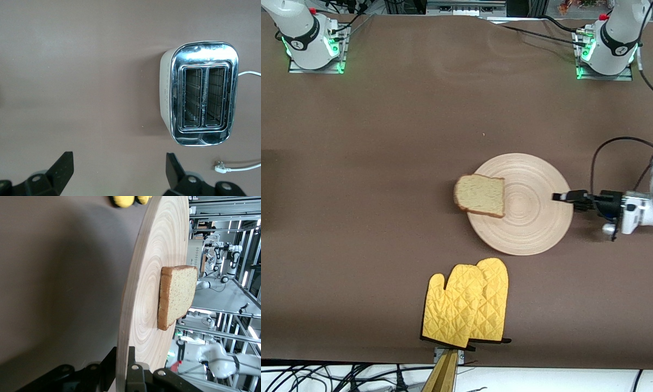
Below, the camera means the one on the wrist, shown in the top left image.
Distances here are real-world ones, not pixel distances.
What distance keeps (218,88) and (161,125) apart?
0.24 m

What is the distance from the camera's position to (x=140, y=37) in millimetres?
507

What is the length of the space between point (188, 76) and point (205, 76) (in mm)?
65

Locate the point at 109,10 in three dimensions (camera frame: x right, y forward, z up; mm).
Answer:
(-69, 491, 276)

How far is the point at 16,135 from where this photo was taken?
1.892ft

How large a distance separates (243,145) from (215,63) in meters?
0.41

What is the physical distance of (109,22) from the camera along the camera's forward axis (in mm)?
498

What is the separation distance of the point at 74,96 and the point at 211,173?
0.59 meters

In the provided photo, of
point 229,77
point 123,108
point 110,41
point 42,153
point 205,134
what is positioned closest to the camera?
point 229,77

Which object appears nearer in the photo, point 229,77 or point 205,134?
point 229,77

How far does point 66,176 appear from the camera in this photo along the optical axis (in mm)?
135

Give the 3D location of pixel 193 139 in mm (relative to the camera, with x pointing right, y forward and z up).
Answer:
(151, 387, -101)

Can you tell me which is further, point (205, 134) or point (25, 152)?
point (25, 152)

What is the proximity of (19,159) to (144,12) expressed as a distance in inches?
27.31

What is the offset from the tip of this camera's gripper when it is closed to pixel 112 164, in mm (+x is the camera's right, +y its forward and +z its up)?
(-62, 435, -188)

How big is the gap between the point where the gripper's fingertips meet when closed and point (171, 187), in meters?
0.06

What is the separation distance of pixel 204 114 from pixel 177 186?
12.22 inches

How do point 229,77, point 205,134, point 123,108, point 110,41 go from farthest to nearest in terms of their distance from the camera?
1. point 123,108
2. point 110,41
3. point 205,134
4. point 229,77

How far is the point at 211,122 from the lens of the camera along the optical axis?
0.39 meters

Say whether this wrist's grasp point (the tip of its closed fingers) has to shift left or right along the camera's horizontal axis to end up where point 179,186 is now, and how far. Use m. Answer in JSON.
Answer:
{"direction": "right", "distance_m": 0.041}

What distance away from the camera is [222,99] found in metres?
0.37

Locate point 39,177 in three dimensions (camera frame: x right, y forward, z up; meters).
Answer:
(-0.063, 0.108, -0.054)

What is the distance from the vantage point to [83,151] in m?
0.59

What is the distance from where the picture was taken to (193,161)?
59.4 centimetres

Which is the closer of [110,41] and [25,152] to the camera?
[110,41]

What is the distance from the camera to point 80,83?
1.766 feet

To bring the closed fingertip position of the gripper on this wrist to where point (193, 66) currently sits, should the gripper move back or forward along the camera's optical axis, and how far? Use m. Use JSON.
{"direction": "forward", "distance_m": 0.184}
